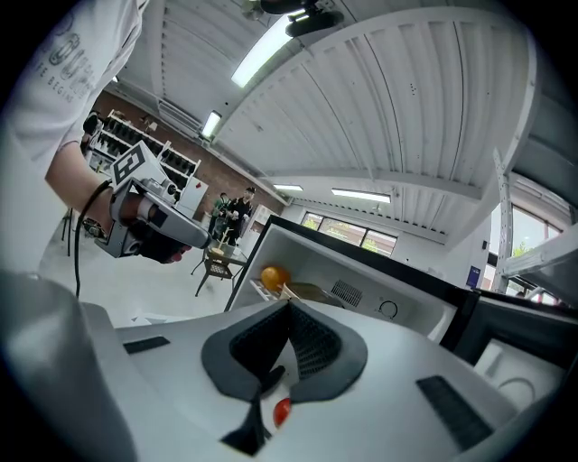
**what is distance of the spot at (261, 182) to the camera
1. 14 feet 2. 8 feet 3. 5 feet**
1.

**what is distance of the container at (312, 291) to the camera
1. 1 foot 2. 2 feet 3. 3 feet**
1.

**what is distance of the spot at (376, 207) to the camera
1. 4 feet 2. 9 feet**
2.

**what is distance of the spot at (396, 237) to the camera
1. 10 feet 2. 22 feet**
1.

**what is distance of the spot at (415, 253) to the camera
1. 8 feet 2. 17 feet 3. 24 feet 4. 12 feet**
1.

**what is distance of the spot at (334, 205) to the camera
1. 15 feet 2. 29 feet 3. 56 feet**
1.

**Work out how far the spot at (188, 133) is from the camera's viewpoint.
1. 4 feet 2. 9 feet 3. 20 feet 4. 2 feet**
2.

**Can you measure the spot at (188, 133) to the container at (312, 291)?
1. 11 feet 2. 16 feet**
2.

